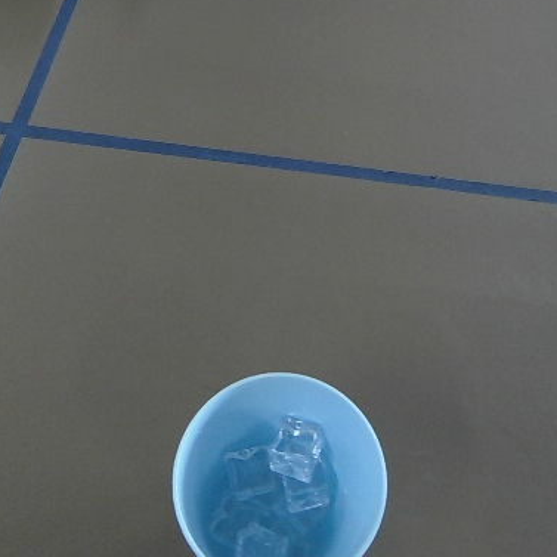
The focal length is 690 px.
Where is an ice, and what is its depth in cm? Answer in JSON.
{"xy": [294, 454], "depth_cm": 28.9}
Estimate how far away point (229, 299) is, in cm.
38.1
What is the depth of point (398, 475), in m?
0.336
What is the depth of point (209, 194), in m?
0.420
